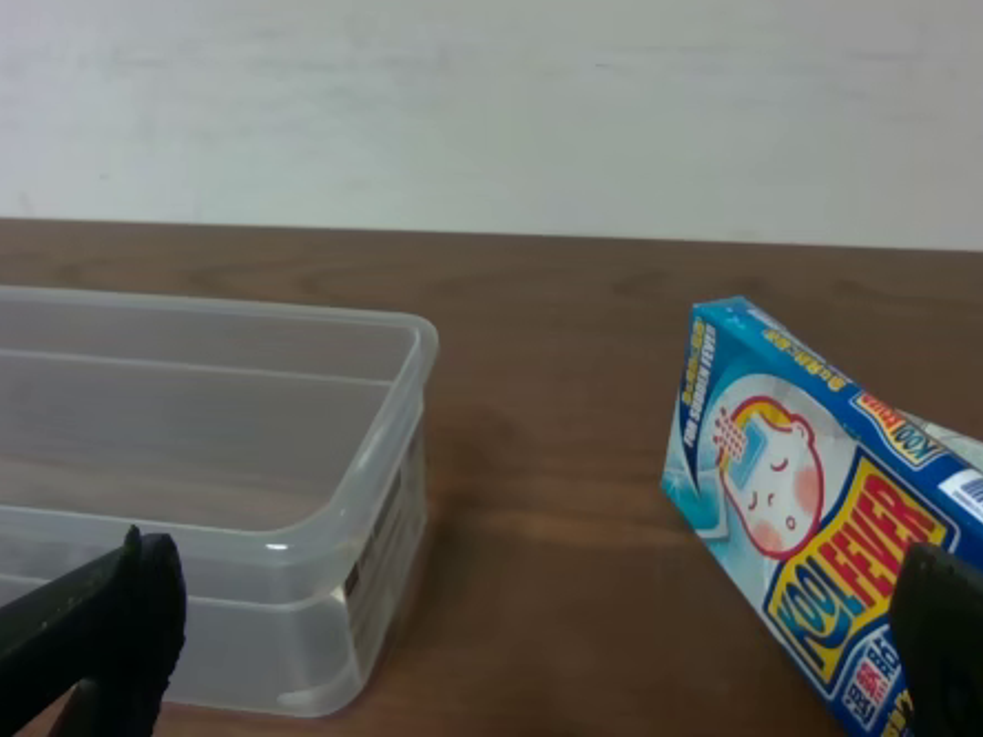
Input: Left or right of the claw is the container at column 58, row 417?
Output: left
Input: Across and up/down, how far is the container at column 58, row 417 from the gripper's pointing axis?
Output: left by 23.3 cm, down by 10.9 cm
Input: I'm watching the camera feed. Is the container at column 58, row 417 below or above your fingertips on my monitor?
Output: above
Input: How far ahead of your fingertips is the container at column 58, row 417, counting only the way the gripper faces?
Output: 22.5 cm
